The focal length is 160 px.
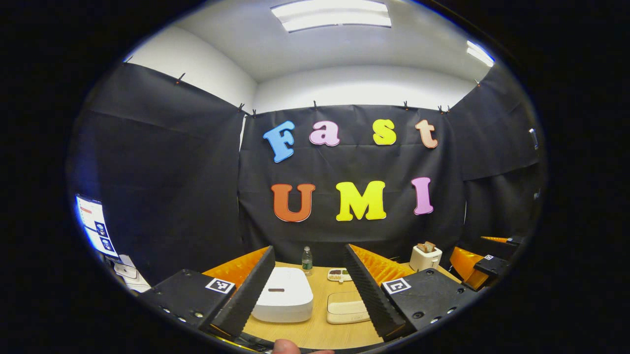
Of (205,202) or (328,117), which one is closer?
(205,202)

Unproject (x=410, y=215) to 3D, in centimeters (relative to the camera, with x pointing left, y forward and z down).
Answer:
(-64.7, 88.2, 27.9)

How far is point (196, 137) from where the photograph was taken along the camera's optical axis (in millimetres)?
745

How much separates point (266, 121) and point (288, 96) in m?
0.88

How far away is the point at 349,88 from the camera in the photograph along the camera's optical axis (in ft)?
5.25

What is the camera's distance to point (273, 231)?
3.325ft

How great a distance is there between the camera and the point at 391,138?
99.1cm

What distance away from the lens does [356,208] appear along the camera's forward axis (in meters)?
0.98

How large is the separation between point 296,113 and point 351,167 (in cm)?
65.5

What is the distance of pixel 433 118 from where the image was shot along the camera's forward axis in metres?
0.94

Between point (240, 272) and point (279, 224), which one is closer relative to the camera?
point (240, 272)

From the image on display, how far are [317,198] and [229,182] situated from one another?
2.075 feet

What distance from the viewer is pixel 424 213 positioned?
847 millimetres

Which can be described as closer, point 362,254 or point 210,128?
point 362,254

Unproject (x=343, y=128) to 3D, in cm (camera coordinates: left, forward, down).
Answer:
(-21.7, 107.6, -41.1)

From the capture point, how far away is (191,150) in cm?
72.3

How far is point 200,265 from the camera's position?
0.63 metres

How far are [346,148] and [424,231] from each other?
0.86 metres

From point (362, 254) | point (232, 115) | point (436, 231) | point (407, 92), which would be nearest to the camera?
point (362, 254)

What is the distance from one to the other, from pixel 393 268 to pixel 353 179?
0.96 m

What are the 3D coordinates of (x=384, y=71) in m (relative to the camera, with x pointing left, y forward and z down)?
(-0.992, 1.533, -1.712)

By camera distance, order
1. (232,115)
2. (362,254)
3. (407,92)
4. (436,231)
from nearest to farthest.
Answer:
(362,254), (436,231), (232,115), (407,92)

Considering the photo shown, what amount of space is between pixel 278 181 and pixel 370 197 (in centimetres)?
64.5
